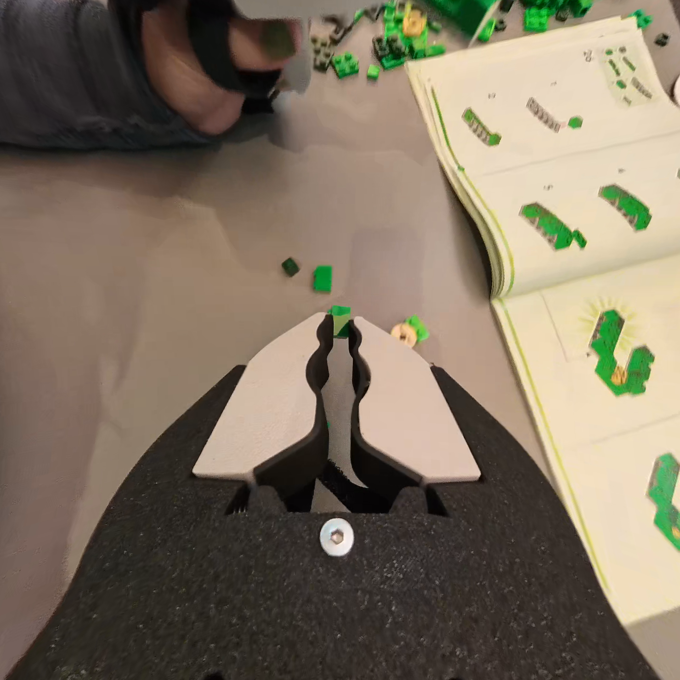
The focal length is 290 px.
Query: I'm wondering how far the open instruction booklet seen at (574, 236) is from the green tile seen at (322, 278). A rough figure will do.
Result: 154 millimetres
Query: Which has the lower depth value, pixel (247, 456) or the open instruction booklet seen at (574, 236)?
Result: pixel (247, 456)
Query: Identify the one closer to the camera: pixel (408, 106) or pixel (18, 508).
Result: pixel (18, 508)
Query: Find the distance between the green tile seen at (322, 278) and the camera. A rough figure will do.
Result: 183 millimetres
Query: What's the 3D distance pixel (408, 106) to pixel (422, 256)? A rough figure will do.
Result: 117 millimetres
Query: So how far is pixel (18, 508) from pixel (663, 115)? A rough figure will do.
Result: 499 millimetres
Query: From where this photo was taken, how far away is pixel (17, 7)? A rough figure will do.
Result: 143 millimetres
